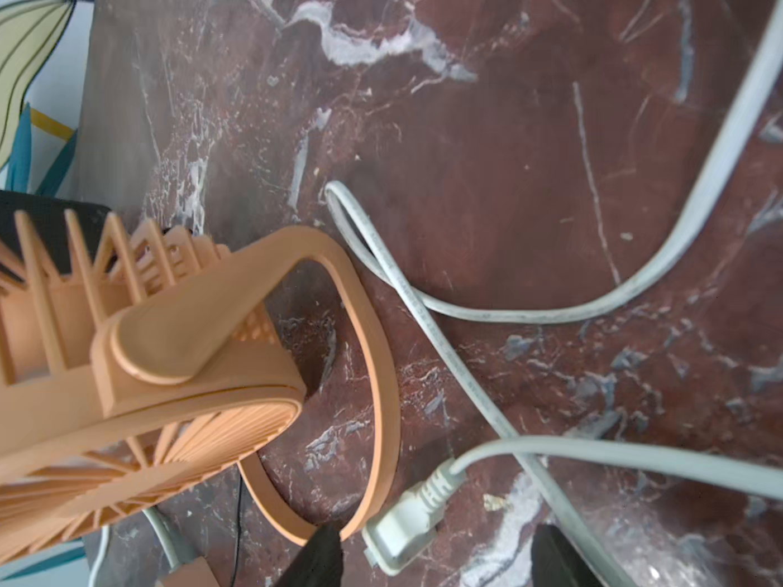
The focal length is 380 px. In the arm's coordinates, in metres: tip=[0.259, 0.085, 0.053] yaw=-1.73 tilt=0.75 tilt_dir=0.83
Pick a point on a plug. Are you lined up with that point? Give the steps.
Plug: at (406, 533)
Spot straight below the gripper: (515, 480)
Error right in the image ≈ -0.030 m
Error up in the image ≈ -0.018 m
Image right, in the arm's axes = (cos(yaw), sin(yaw)) = (cos(-1.73), sin(-1.73)) = (-0.159, -0.987)
Image up, in the arm's axes = (-sin(yaw), cos(yaw)) = (0.987, -0.159)
Move = error right * image right + error up * image up = -0.030 * (-0.159, -0.987) + (-0.018) * (0.987, -0.159) = (-0.013, 0.032) m
Goal = tip + move = (0.259, 0.085) + (-0.013, 0.032) = (0.246, 0.117) m
Distance to move = sqrt((-0.013)^2 + 0.032^2) = 0.035 m
Lined up (within 0.02 m)? 0.035 >= 0.02, so no
